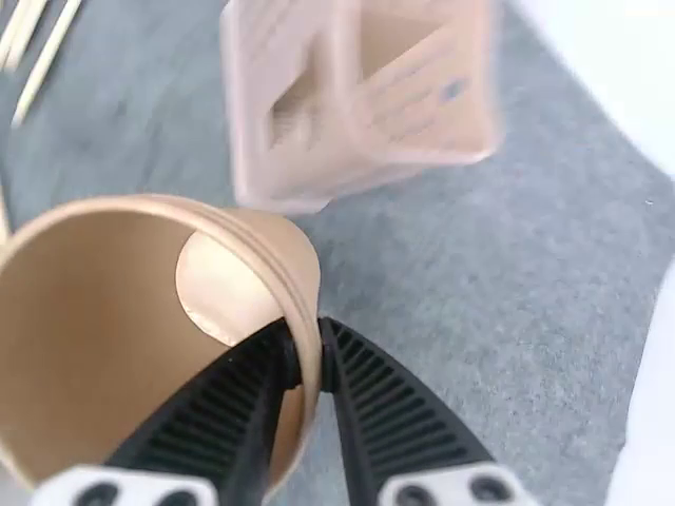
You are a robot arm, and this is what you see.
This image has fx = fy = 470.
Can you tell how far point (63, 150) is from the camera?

Around 26.2 cm.

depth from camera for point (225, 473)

I'd estimate 8.1 cm.

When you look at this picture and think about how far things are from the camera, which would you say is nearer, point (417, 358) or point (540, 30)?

Pretty sure it's point (417, 358).

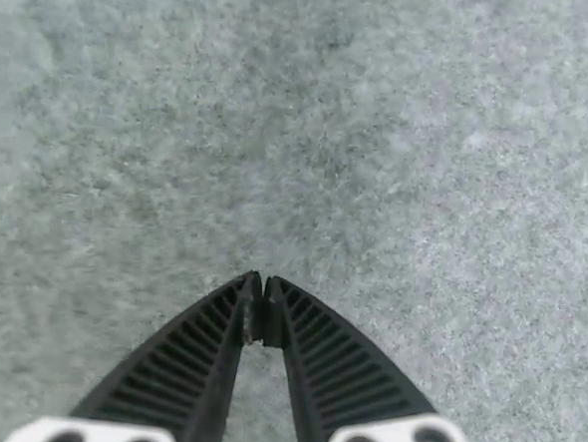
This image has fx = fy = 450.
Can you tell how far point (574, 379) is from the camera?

Around 17.6 cm.

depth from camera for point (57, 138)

I'd estimate 15.6 cm.

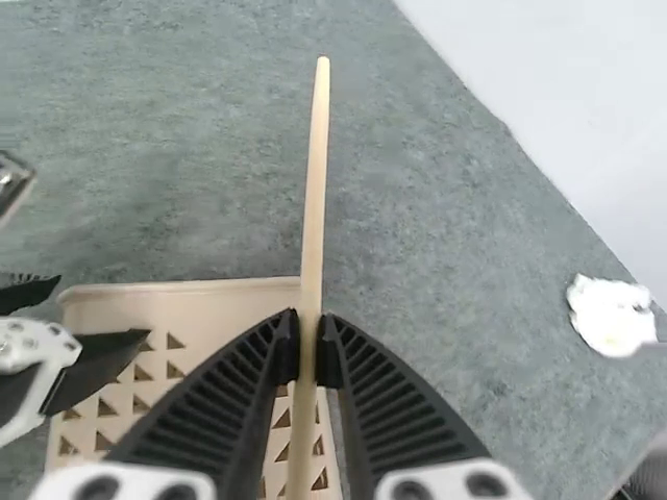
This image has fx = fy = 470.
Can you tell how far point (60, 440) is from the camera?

Around 23.4 cm.

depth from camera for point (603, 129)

I'd estimate 43.2 cm.

